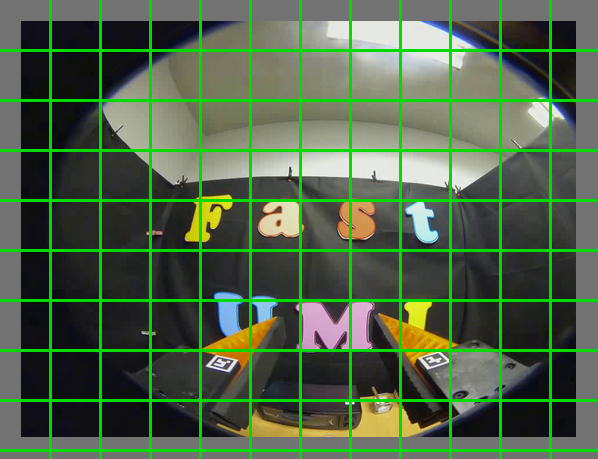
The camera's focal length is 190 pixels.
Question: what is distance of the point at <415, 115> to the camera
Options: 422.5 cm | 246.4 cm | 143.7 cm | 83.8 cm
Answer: 143.7 cm

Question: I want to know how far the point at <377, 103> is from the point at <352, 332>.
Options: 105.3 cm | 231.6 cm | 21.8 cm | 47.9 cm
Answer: 231.6 cm

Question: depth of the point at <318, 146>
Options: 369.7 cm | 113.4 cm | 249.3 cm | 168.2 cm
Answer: 168.2 cm

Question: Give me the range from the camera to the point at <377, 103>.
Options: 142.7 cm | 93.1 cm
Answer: 142.7 cm

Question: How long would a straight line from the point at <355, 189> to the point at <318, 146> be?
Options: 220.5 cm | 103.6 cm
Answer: 103.6 cm

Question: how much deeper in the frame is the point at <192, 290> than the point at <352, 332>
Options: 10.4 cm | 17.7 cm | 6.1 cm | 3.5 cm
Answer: 17.7 cm

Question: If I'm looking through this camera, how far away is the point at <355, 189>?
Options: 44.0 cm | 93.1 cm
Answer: 93.1 cm

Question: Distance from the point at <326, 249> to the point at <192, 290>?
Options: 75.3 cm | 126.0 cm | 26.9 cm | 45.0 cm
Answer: 75.3 cm

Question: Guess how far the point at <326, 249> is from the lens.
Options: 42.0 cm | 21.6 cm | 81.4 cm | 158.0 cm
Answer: 81.4 cm

